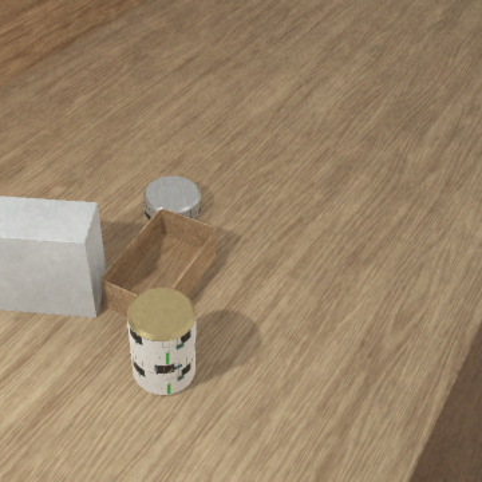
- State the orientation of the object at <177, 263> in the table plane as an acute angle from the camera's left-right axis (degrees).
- About 65 degrees
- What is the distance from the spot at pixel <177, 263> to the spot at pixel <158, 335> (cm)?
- About 23.3 cm
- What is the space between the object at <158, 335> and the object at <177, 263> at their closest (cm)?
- About 2.3 cm
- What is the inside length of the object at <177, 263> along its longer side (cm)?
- About 15.0 cm
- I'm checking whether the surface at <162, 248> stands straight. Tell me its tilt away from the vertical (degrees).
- About 89 degrees
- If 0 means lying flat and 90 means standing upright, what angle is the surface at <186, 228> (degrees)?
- About 90 degrees
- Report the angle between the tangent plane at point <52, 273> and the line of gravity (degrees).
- About 0 degrees
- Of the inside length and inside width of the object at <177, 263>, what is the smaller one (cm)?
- About 8.5 cm
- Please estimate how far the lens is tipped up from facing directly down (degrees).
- About 46 degrees
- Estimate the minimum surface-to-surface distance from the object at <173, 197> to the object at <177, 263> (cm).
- About 1.2 cm
